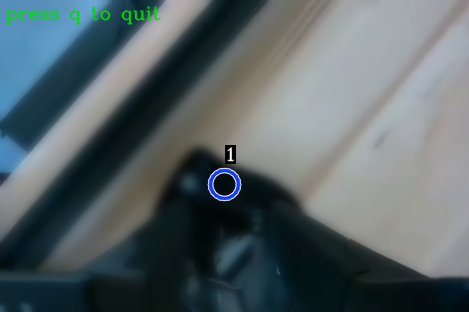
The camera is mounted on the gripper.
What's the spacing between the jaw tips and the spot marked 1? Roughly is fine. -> 0.05 meters
